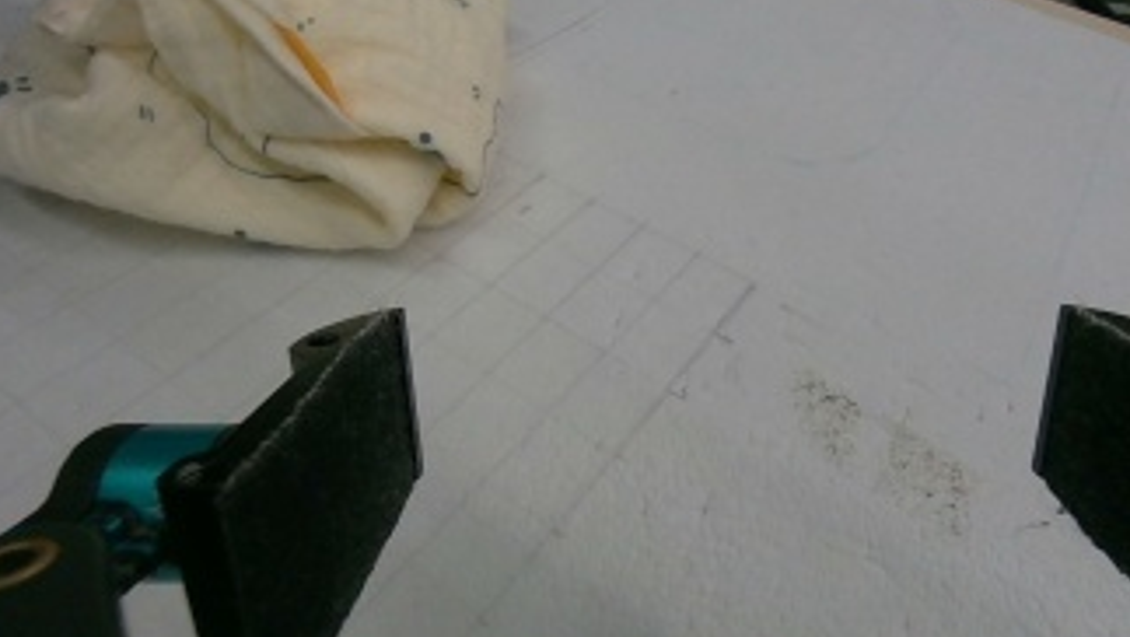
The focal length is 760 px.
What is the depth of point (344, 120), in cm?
19.1
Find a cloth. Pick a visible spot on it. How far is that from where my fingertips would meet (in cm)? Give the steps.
Where the fingertips would meet: pixel (706, 361), depth ~ 11.2 cm
Cloth: pixel (257, 71), depth ~ 18.9 cm
Forward = object depth - fingertip depth = 18.9 - 11.2 = 7.7 cm
Right of the fingertips ~ -10.6 cm
Down from the fingertips ~ -6.8 cm
Total distance = sqrt(forward**2 + right**2 + down**2) = sqrt(7.7**2 + (-10.6)**2 + (-6.8)**2) = 14.8 cm
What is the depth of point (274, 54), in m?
0.185
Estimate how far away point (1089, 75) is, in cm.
33.1
